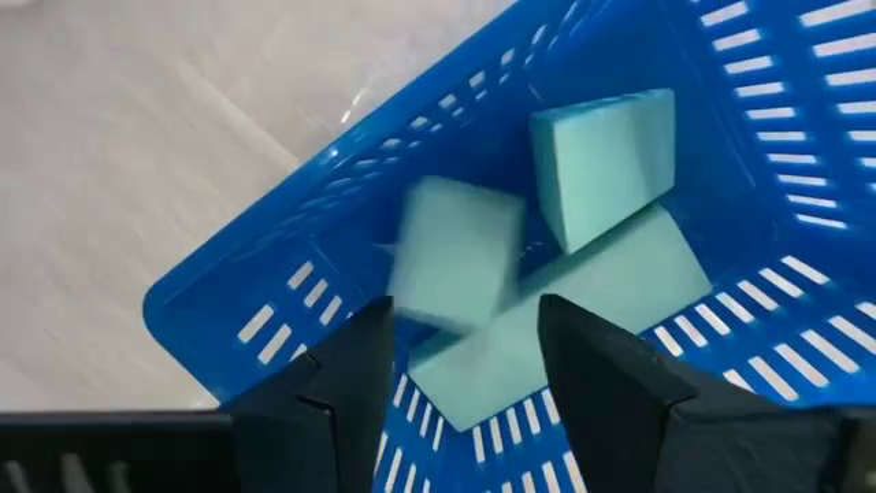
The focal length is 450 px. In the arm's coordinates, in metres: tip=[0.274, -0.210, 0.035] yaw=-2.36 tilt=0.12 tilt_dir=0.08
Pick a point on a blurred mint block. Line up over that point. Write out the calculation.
Blurred mint block: at (455, 258)
Going straight down, the gripper lands at: (479, 287)
Error right in the picture ~ -0.006 m
Error up in the picture ~ 0.008 m
Picture right, in the arm's axes = (cos(yaw), sin(yaw)) = (cos(-2.36), sin(-2.36)) = (-0.710, -0.704)
Picture up, in the arm's axes = (-sin(yaw), cos(yaw)) = (0.704, -0.710)
Move = error right * picture right + error up * picture up = -0.006 * (-0.710, -0.704) + 0.008 * (0.704, -0.710) = (0.010, -0.001) m
Goal = tip + move = (0.274, -0.210) + (0.010, -0.001) = (0.284, -0.211) m
Distance to move = sqrt(0.010**2 + (-0.001)**2) = 0.010 m
Lined up before the move (within 0.02 m)? 0.010 < 0.02, so yes
